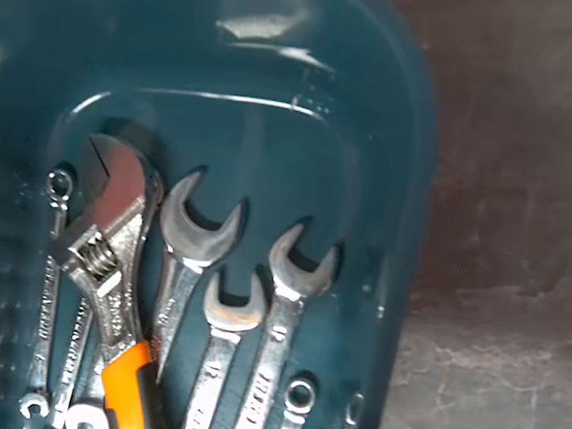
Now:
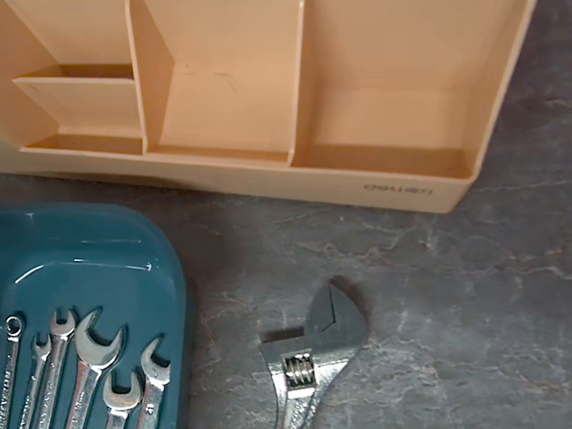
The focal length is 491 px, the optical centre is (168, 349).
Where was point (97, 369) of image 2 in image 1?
[194, 266]
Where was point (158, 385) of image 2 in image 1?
[294, 298]
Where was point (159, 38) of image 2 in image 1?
out of view
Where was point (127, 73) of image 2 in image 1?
out of view
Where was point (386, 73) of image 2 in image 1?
out of view
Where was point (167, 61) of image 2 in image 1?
out of view
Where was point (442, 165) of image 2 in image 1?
out of view
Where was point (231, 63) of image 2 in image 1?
out of view
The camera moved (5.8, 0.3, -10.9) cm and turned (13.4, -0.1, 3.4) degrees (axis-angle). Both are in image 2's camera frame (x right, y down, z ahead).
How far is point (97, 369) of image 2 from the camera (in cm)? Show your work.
Match in image 1: (194, 266)
Lens distortion: small
Without the rotation = (194, 266) rotated by (-13.4, 0.1, -3.4) degrees = (193, 380)
Parallax in x = 193 - 97 = 96 px
Pixels from centre = 193 - 168 = 25 px
Depth = (focal length * move right - pixels from centre * move ahead) / parallax = (491 * 5.8 - 25 * (-10.9)) / 96 = (2847.8 - (-272.5)) / 96 = 3120.3 / 96 = 32.5 cm
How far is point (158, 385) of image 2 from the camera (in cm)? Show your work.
Match in image 1: (294, 298)
Lens distortion: small
Without the rotation = (294, 298) rotated by (-13.4, 0.1, -3.4) degrees = (295, 406)
Parallax in x = 295 - 158 = 137 px
Pixels from centre = 295 - 168 = 127 px
Depth = (focal length * move right - pixels from centre * move ahead) / parallax = (491 * 5.8 - 127 * (-10.9)) / 137 = (2847.8 - (-1384.3)) / 137 = 4232.1 / 137 = 30.9 cm
